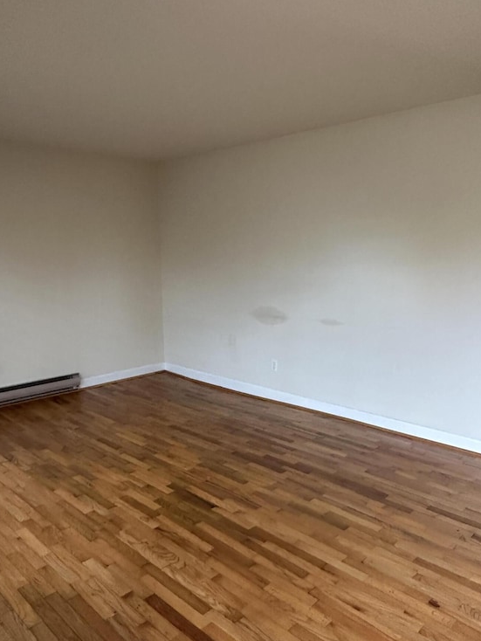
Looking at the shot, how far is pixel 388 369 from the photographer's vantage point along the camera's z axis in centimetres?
388

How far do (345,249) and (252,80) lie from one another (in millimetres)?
1631

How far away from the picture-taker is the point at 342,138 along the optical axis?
394 centimetres

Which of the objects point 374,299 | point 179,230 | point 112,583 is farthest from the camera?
point 179,230

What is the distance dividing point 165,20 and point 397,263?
2409 millimetres

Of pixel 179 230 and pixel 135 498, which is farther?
pixel 179 230

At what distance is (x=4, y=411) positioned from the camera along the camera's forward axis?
4445 mm

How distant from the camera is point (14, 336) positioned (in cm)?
462

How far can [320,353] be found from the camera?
4305 mm

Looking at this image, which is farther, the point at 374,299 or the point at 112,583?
the point at 374,299

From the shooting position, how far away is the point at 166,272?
572 centimetres

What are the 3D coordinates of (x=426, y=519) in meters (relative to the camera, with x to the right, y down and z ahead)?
(1.00, 1.07, 2.64)

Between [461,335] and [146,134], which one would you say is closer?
[461,335]

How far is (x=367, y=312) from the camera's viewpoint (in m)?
3.95

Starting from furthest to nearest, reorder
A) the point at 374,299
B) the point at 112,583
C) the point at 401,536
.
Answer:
1. the point at 374,299
2. the point at 401,536
3. the point at 112,583

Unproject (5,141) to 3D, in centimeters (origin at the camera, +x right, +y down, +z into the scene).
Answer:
(-215, -163, 438)

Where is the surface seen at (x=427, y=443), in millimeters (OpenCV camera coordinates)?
(1396, 918, 3663)

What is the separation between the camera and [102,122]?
12.2 feet

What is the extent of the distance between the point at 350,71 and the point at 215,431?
2699 millimetres

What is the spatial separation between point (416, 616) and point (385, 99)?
299 centimetres

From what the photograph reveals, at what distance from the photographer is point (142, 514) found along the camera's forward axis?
265 centimetres

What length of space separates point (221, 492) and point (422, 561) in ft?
3.77

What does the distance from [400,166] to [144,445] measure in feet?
9.26
